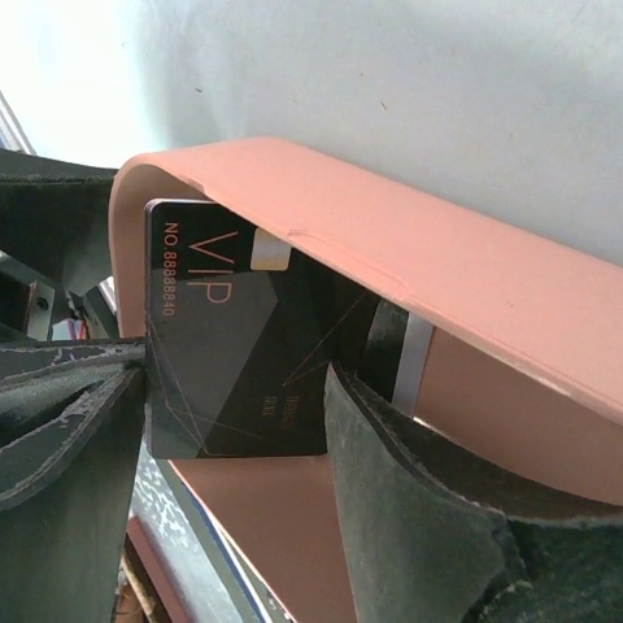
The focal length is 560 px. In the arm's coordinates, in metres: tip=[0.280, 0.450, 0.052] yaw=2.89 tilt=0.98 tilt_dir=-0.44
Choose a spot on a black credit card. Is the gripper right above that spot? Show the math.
Black credit card: at (258, 317)
Going straight down, the gripper lands at: (338, 320)
Offset right in the image ≈ 0.004 m
Offset up in the image ≈ 0.022 m
Image right, in the arm's axes = (cos(yaw), sin(yaw)) = (cos(2.89), sin(2.89)) = (-0.969, 0.249)
Image up, in the arm's axes = (-sin(yaw), cos(yaw)) = (-0.249, -0.969)
Move = offset right × image right + offset up × image up = 0.004 × (-0.969, 0.249) + 0.022 × (-0.249, -0.969) = (-0.009, -0.020) m
New position = tip + move = (0.280, 0.450) + (-0.009, -0.020) = (0.271, 0.430) m
Length of the move = √((-0.009)² + (-0.020)²) = 0.022 m
Lined up (within 0.02 m)? 0.022 ≥ 0.02, so no
